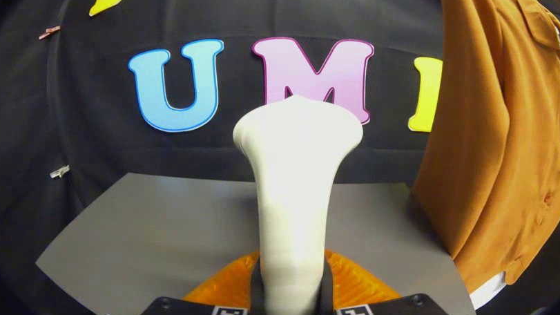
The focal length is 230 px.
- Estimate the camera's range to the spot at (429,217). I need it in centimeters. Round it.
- Somewhere near 24 cm.
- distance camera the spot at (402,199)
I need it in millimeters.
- 290 mm from the camera.
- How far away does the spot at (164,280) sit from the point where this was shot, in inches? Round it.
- It's roughly 7 in from the lens.
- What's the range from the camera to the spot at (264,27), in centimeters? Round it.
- I'd estimate 56 cm.
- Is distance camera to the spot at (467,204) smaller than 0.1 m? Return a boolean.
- false
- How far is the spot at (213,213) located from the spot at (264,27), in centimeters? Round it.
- It comes to 59 cm.
